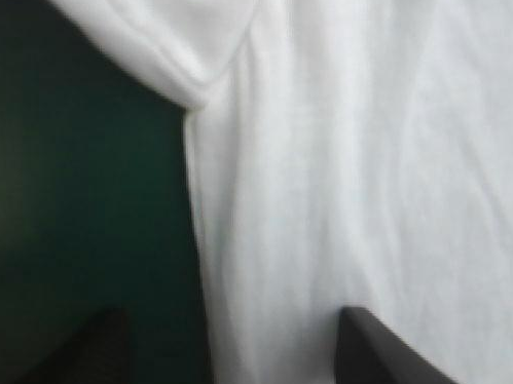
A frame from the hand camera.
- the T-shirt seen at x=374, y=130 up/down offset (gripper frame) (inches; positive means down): -1.9
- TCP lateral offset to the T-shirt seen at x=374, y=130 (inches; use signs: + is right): 1.2
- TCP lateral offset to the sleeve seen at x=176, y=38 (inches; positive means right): -0.5
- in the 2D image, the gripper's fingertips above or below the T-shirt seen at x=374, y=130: below
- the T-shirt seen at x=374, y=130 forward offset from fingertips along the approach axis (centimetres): 1.0
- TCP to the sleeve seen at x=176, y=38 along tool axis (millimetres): 7
